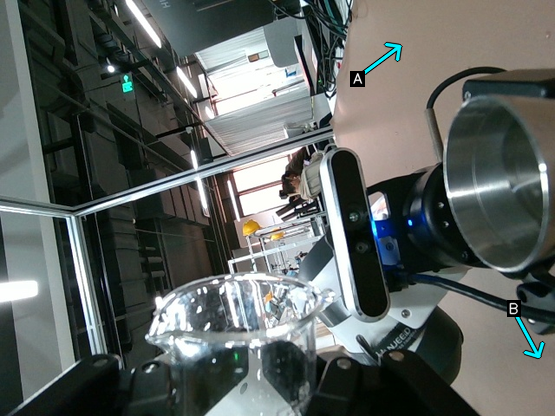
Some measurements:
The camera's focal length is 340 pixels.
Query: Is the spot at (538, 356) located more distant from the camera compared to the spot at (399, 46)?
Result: no
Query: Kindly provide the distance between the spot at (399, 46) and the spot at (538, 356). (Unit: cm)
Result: ~46.1 cm
